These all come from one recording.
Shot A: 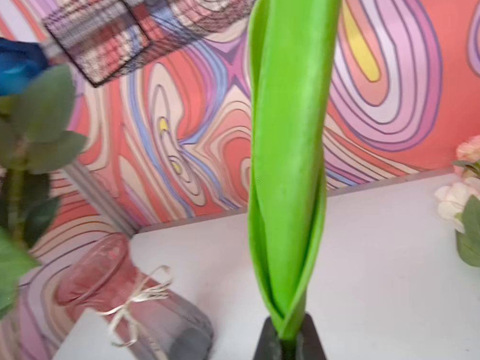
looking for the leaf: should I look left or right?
Left.

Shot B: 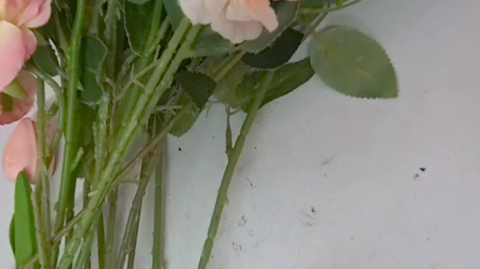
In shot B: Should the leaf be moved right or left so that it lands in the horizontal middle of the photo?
Left.

